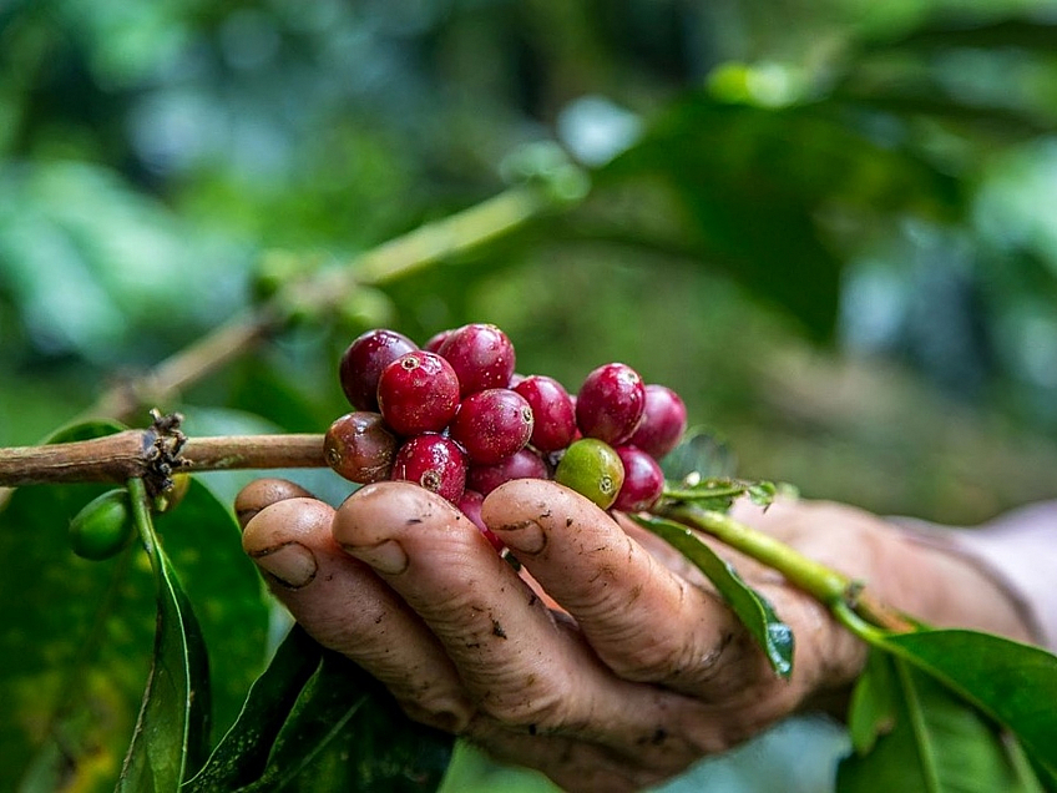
**What depth does the camera see the coffee cherry @ 492,424 at?**
Estimated at 268 millimeters.

**Find the true width of the green coffee cherry @ 102,526.**
roughly 10 millimeters

**Quick check: how far is the coffee cherry @ 492,424 from the cluster of coffee berries @ 497,422?**
That's roughly 1 millimeter.

**In the real world, how long is the cluster of coffee berries?**
59 millimeters or so.

**Please work out how wide the coffee cherry @ 492,424 is.**
Around 15 millimeters, I'd say.

**What is the depth value of the cluster of coffee berries?**
I'd say 268 millimeters.

